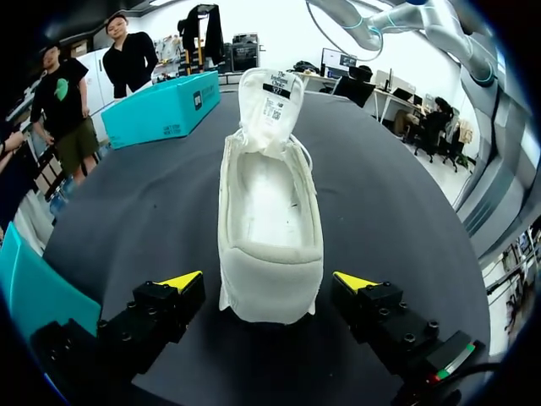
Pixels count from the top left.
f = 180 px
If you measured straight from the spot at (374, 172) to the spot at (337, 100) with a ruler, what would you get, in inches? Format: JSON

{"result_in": 24.8}

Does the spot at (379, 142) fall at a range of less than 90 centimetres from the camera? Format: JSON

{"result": true}

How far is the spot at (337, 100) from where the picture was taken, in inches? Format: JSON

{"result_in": 28.5}

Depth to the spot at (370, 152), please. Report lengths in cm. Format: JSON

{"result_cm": 36.7}

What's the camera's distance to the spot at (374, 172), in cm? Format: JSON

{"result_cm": 31.2}

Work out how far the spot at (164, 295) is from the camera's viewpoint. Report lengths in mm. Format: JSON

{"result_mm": 61}

